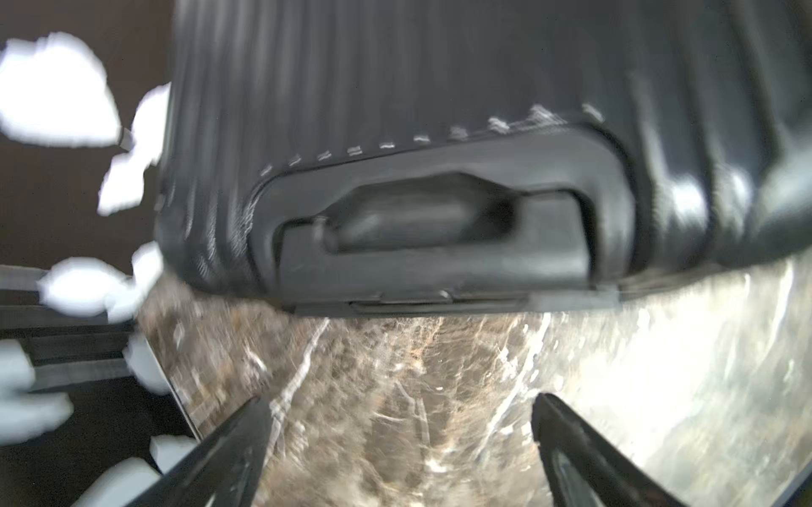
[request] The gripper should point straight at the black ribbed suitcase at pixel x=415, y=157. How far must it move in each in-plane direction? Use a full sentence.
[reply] Relative to where the gripper currently aims, the black ribbed suitcase at pixel x=415, y=157 lies 0.8 cm to the right and 6.1 cm up.
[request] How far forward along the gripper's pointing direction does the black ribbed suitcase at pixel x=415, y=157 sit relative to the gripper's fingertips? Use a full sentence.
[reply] To be level with the black ribbed suitcase at pixel x=415, y=157, the gripper must still advance 8.6 cm.
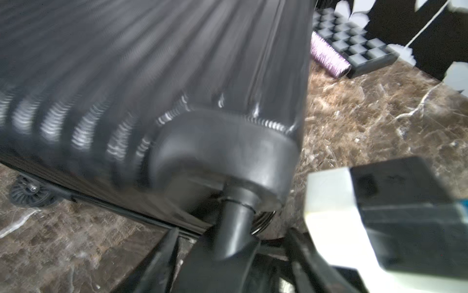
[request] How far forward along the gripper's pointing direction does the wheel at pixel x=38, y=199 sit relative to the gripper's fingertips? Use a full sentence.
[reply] To be level with the wheel at pixel x=38, y=199, the gripper must still advance 13.3 cm.
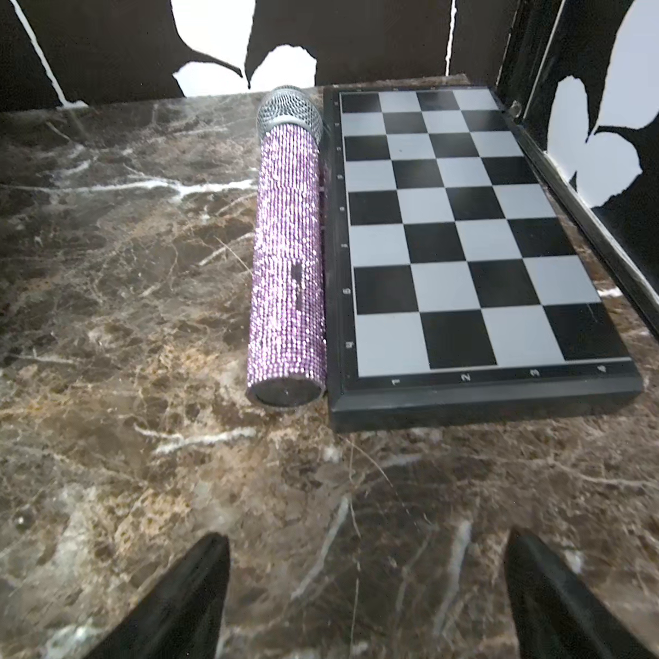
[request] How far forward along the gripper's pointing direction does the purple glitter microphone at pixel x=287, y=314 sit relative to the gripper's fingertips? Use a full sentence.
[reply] To be level with the purple glitter microphone at pixel x=287, y=314, the gripper must still advance 9.9 cm.
